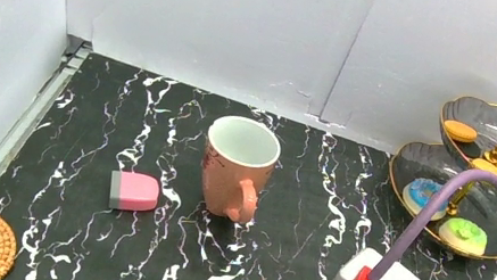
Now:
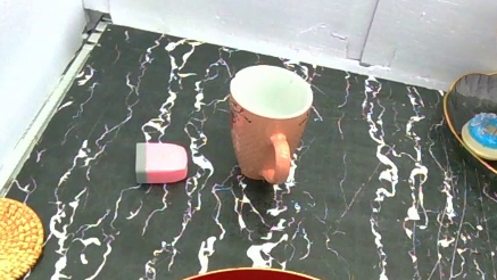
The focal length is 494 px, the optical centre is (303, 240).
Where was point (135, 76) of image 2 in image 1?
[113, 106]
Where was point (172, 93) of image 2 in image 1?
[147, 127]
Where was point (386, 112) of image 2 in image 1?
[339, 166]
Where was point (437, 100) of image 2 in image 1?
[384, 161]
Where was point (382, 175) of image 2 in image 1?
[332, 224]
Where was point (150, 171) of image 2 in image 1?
[124, 198]
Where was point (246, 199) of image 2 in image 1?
[209, 233]
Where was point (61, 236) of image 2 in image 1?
[33, 250]
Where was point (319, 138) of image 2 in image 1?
[278, 183]
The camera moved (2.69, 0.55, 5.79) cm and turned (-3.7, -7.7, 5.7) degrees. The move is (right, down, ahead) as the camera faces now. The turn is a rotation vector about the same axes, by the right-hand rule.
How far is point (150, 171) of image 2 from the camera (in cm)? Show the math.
Same point in image 1: (124, 198)
Lens distortion: small
Corrected for the turn = (124, 198) rotated by (3.7, 7.7, -5.7) degrees = (190, 182)
Disparity in x = 190 - 150 = 40 px
Pixels from centre = 190 - 303 = -113 px
Depth = (focal length * move right - pixels from centre * move ahead) / disparity = (494 * 2.69 - (-113) * 5.79) / 40 = (1328.86 - (-654.27)) / 40 = 1983.13 / 40 = 49.6 cm
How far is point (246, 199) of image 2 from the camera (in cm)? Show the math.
Same point in image 1: (209, 233)
Lens distortion: small
Corrected for the turn = (209, 233) rotated by (3.7, 7.7, -5.7) degrees = (274, 207)
Disparity in x = 274 - 246 = 28 px
Pixels from centre = 274 - 303 = -29 px
Depth = (focal length * move right - pixels from centre * move ahead) / disparity = (494 * 2.69 - (-29) * 5.79) / 28 = (1328.86 - (-167.91)) / 28 = 1496.77 / 28 = 53.5 cm
